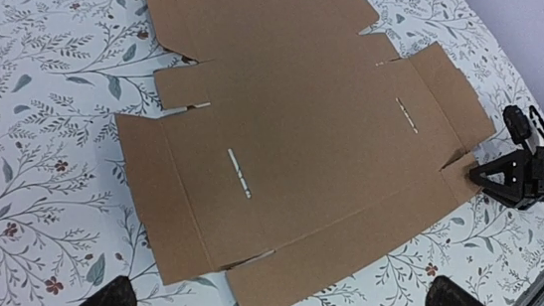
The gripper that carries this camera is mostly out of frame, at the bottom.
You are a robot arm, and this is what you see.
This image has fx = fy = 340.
left or right of the gripper, the cardboard at (350, 139)?
=> right
How far forward must the end effector still travel before its fingertips come level with the slit at (231, 154)? A rough figure will do. Write numbers in words.
=> twenty-six centimetres
What lateral correction lines the TCP up with the slit at (231, 154)? A rough figure will do. Write numbers in words.
=> left by five centimetres
Camera-to-cardboard at (350, 139) range? A rough figure will do. Write numbers in words.
=> forty-two centimetres
